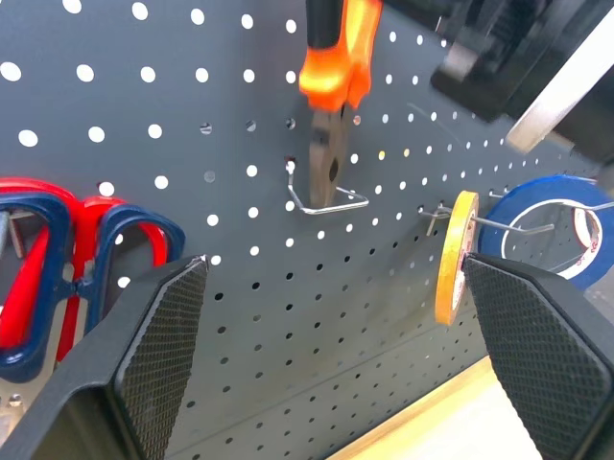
Is pixel (504, 236) set back farther from the camera than pixel (341, 58)? yes
Is it pixel (473, 291) or pixel (511, 287) that's closer to the camera? pixel (511, 287)
How far is pixel (85, 52) from me, looking through this camera in metres? about 0.148 m
